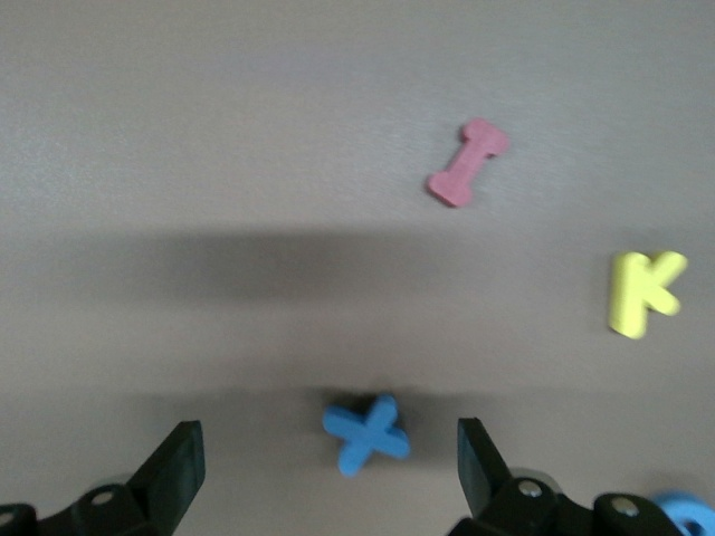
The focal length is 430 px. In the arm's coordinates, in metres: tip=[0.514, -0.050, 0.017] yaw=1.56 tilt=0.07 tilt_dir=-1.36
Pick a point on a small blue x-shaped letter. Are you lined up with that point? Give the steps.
Small blue x-shaped letter: at (371, 432)
Where the gripper would land: (336, 406)
Offset right in the image ≈ 0.014 m
Offset up in the image ≈ -0.010 m
Image right, in the arm's axes = (cos(yaw), sin(yaw)) = (cos(1.56), sin(1.56)) = (0.011, 1.000)
Image up, in the arm's axes = (-sin(yaw), cos(yaw)) = (-1.000, 0.011)
Move = offset right · image right + offset up · image up = 0.014 · (0.011, 1.000) + (-0.010) · (-1.000, 0.011) = (0.010, 0.014) m
Target = tip + move = (0.514, -0.050) + (0.010, 0.014) = (0.524, -0.036) m
Distance to move = √(0.010² + 0.014²) = 0.017 m
Lined up (within 0.02 m)? 0.017 < 0.02, so yes
